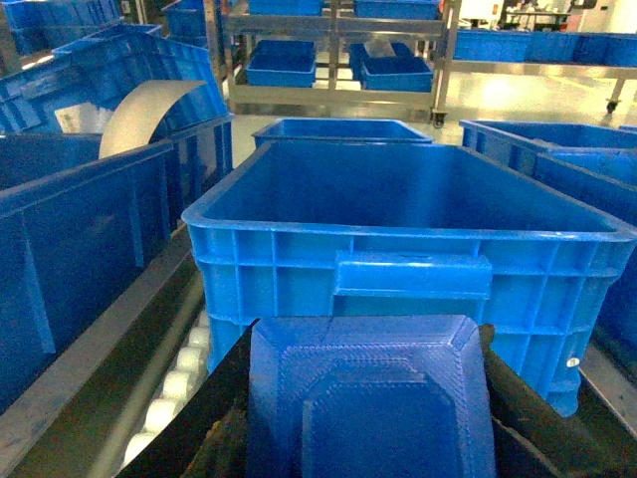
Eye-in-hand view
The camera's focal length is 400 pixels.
whether point 233,243 is farther from the viewer than point 462,377
=> Yep
What distance is the curled pale sheet located at 150,111 from the camera at (centimetres)? Just the number.
=> 58.5
Is point 125,345 or is point 60,428 the farther one from the camera?
=> point 125,345
what depth is point 214,295 at
(Unit: centimetres) Just the number.
=> 29.2
Could you check if point 238,177 is closer to the camera than 89cm?
=> Yep
What distance is point 520,306 from the camera at (centimetres)? Just the number.
=> 28.6
Estimate the distance that separates point 214,295 and the curled pale sheet located at 150,111. (Unit: centimetres) Just the number.
=> 41.5
I'm wondering how far point 233,243 is from point 125,345. (Unit: centimetres) Just the number.
=> 20.7
